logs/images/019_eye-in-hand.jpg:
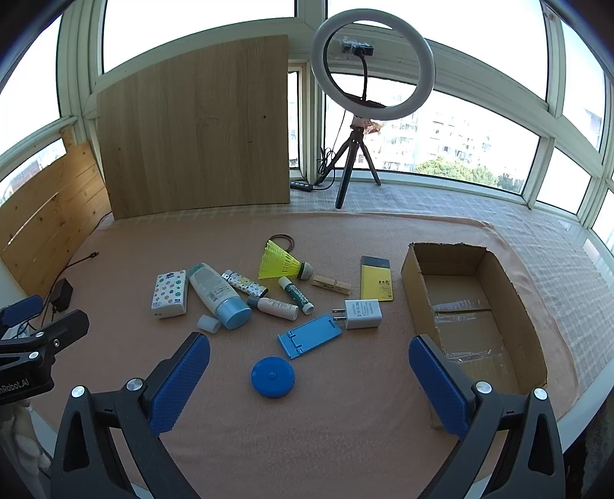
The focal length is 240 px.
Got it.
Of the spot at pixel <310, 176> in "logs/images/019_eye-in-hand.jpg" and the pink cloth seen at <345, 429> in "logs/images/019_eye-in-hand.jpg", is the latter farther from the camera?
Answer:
nope
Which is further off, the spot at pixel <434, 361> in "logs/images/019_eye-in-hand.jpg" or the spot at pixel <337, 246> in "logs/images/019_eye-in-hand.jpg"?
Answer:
the spot at pixel <337, 246> in "logs/images/019_eye-in-hand.jpg"
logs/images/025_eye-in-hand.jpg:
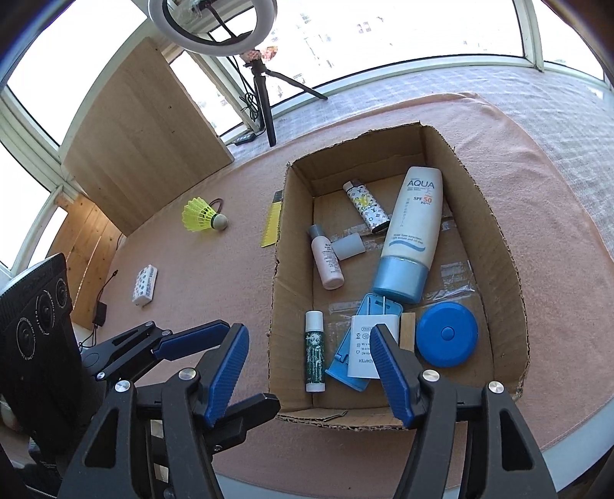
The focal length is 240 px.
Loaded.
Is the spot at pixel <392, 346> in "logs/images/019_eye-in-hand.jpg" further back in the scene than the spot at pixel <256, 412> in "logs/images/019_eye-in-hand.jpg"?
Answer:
yep
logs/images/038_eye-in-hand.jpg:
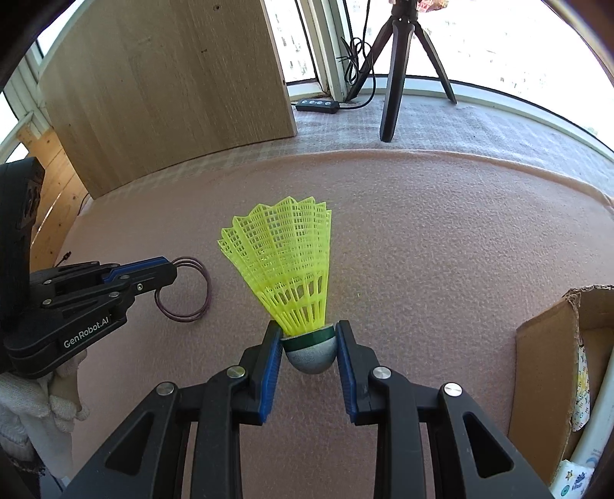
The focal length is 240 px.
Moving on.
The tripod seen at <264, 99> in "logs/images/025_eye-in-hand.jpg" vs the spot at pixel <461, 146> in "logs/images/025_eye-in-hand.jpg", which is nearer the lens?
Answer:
the spot at pixel <461, 146> in "logs/images/025_eye-in-hand.jpg"
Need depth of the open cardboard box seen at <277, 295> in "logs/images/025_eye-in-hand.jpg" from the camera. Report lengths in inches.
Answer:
7 in
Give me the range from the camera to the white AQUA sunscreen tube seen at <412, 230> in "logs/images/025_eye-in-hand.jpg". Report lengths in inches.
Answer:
7 in
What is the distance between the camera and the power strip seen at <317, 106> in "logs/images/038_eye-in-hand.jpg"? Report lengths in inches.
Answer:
11 in
